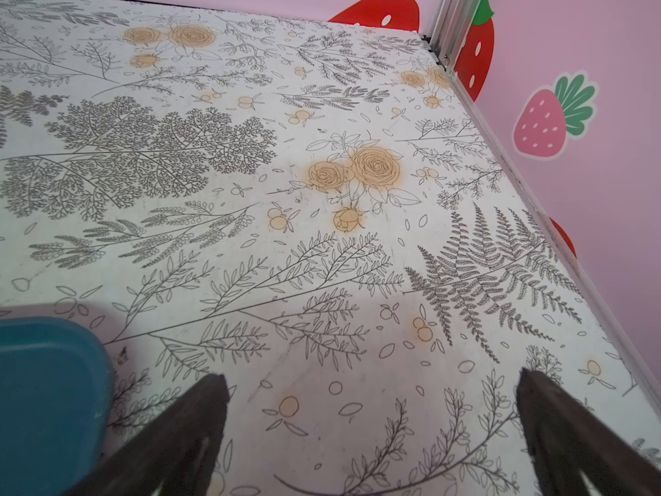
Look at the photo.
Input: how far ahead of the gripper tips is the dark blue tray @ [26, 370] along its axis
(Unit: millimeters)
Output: 22
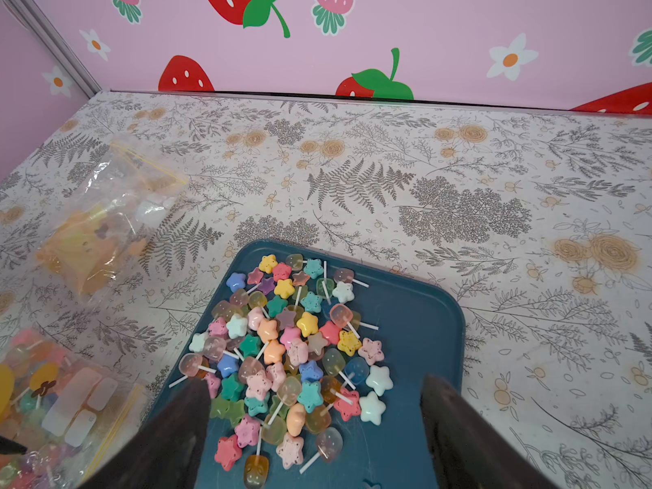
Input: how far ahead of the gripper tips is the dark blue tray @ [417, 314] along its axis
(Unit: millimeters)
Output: 166
